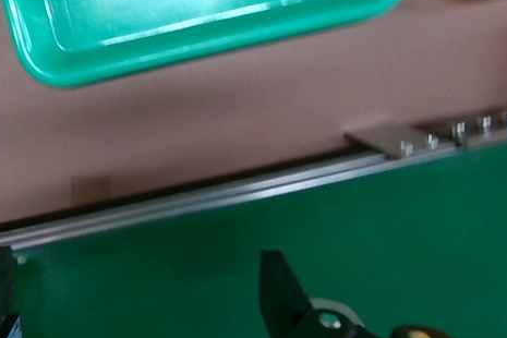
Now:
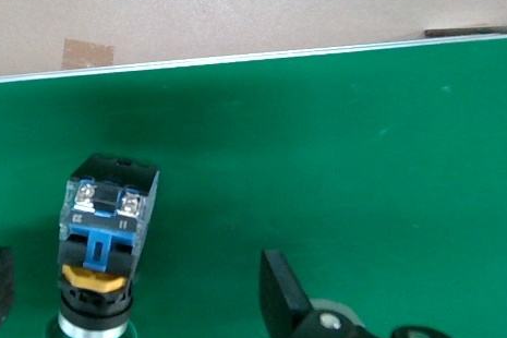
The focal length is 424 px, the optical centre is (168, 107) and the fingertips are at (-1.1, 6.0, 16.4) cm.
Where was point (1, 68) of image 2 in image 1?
[22, 204]
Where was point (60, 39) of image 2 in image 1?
[67, 176]
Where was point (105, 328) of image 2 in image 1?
out of view
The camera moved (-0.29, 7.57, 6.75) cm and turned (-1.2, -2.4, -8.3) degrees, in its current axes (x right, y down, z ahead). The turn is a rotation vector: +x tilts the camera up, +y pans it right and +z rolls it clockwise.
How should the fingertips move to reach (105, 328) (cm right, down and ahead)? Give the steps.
Same point in image 1: out of view, so can't triangulate
Depth ≈ 14.6 cm
Right of the camera = (x - centre x) · depth / focal length = (105 - 168) · 14.6 / 424 = -2.2 cm
Down from the camera = (y - centre y) · depth / focal length = (328 - 107) · 14.6 / 424 = 7.6 cm
From the fingertips = (right, down, depth) - fingertips = (-2.2, 7.6, 14.6) - (-1.1, 6.0, 16.4) = (-1.1, 1.6, -1.8) cm
Between the fingers? maybe
